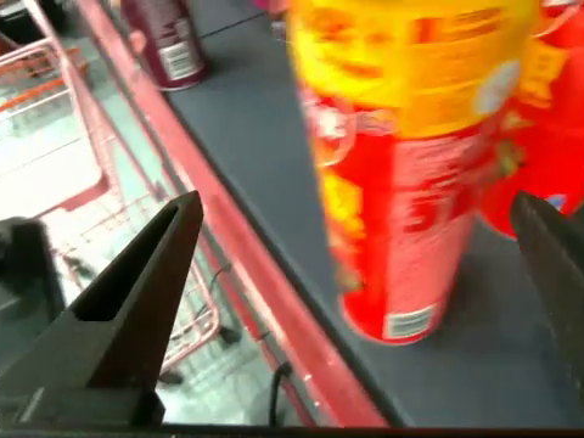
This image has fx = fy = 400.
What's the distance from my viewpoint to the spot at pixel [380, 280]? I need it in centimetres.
17.6

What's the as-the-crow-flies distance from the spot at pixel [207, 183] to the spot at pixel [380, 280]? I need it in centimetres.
21.9

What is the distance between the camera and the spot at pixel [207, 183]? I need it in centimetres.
35.5

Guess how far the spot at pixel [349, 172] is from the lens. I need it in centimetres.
12.5

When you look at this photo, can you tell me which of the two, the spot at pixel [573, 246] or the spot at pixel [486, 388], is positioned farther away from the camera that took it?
spot at pixel [486, 388]

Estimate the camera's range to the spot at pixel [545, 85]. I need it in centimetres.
18.4

